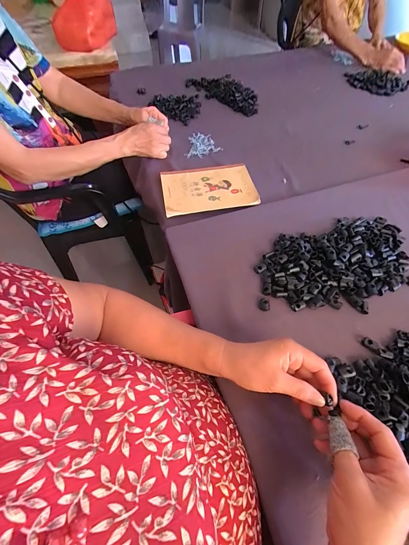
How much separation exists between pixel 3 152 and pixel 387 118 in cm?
106.9

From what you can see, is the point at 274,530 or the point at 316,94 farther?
the point at 316,94

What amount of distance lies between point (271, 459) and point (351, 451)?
0.102 meters

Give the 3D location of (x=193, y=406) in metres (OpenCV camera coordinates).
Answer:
(-0.011, 0.154, 0.260)

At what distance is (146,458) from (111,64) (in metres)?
1.670

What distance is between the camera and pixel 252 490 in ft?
0.773

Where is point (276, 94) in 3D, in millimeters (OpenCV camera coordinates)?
(253, -611, 861)

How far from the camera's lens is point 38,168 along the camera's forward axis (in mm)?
538

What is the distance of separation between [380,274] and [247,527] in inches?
15.88

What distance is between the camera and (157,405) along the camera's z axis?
183 millimetres

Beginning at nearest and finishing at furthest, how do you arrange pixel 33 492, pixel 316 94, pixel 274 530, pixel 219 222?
pixel 33 492
pixel 274 530
pixel 219 222
pixel 316 94

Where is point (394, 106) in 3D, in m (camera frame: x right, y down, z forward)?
(0.667, -0.573, 0.846)

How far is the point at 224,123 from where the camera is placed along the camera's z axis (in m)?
0.784

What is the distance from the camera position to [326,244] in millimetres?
428

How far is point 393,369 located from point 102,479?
0.364 metres

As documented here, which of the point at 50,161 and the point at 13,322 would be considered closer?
the point at 13,322

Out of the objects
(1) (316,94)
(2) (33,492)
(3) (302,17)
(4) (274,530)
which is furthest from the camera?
(3) (302,17)

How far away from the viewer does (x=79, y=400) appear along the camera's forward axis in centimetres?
16.8

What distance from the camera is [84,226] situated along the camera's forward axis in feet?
2.616

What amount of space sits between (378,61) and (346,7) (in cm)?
35.9

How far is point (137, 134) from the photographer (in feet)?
2.028

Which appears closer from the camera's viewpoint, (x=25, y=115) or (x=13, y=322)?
(x=13, y=322)

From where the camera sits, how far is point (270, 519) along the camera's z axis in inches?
9.65
